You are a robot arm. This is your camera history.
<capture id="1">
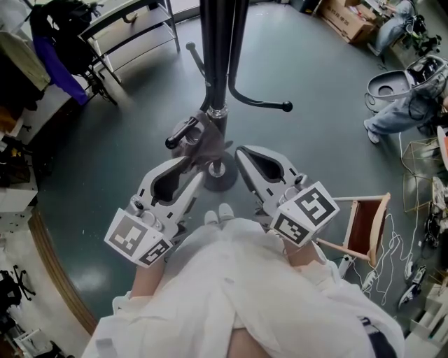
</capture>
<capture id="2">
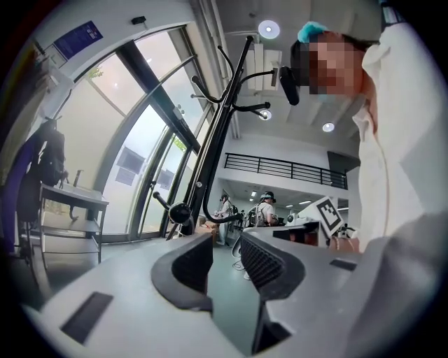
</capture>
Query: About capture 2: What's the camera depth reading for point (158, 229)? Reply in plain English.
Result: Looking through the camera, point (158, 229) is about 7 feet away.
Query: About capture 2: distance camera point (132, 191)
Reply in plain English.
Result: The distance from the camera to point (132, 191) comes out to 5 feet.
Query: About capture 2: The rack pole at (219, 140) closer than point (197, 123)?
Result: yes
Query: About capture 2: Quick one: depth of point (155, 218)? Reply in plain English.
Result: Point (155, 218) lies at roughly 6 feet from the camera.
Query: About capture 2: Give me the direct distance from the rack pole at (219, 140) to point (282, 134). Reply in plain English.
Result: The vector from the rack pole at (219, 140) to point (282, 134) has a length of 19 feet.
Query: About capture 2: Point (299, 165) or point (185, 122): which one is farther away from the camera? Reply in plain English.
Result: When point (299, 165) and point (185, 122) are compared by camera distance, the farther is point (299, 165).
